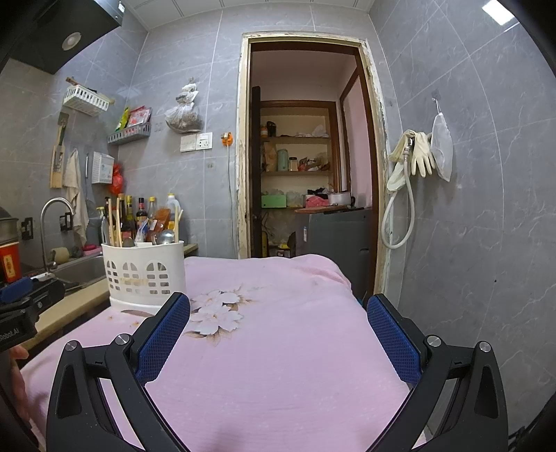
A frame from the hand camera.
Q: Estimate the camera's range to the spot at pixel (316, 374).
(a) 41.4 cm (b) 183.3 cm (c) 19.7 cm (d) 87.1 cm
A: c
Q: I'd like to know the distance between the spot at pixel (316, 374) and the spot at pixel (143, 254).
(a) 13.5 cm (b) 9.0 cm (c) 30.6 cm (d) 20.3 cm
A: c
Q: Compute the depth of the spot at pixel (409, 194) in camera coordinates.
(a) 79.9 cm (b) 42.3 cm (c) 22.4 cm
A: a
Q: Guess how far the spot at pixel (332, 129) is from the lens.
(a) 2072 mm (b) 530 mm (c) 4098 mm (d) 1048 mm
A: a
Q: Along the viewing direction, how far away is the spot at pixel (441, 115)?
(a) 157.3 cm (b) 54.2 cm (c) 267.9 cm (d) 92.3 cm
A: b
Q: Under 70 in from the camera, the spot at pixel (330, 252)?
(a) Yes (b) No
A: a
